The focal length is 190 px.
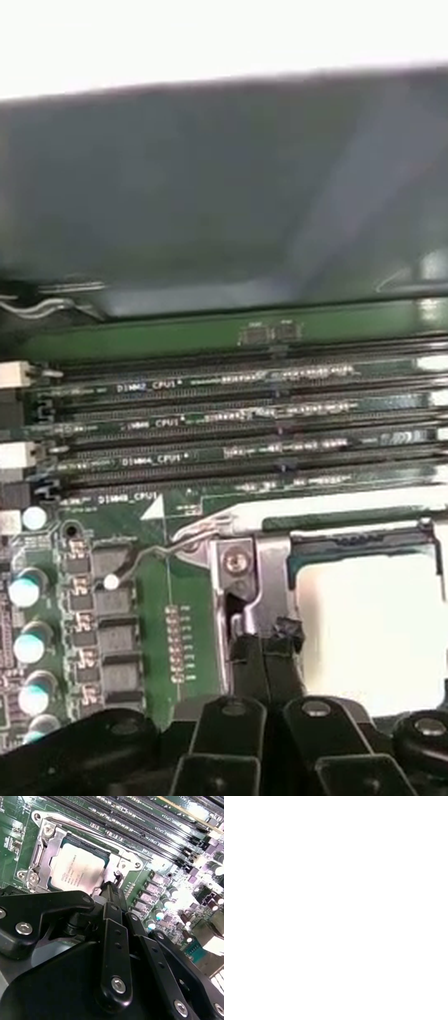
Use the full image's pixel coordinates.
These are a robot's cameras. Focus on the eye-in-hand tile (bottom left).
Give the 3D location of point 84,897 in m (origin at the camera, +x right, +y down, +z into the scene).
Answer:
(-0.017, -0.006, 0.116)

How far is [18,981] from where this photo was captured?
0.06 m

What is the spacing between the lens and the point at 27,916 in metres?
0.08

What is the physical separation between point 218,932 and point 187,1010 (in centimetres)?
13.8

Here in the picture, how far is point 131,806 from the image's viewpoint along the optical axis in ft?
0.47

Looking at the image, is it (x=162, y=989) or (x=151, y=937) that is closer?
(x=162, y=989)

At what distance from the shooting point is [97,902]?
0.13 metres

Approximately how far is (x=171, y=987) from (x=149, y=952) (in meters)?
0.02

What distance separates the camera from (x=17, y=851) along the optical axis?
6.36 inches

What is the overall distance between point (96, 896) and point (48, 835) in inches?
2.66

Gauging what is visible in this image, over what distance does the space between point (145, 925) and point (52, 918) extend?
0.13m

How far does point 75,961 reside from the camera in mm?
75

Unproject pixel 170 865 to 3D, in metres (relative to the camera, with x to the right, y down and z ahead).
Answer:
(0.053, -0.039, 0.172)

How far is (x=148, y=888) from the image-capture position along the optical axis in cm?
17.6

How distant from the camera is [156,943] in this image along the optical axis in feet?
0.34

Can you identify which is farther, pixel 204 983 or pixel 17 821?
pixel 17 821

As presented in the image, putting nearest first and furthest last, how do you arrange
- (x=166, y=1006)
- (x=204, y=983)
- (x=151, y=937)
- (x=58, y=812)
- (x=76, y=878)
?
1. (x=166, y=1006)
2. (x=204, y=983)
3. (x=151, y=937)
4. (x=58, y=812)
5. (x=76, y=878)
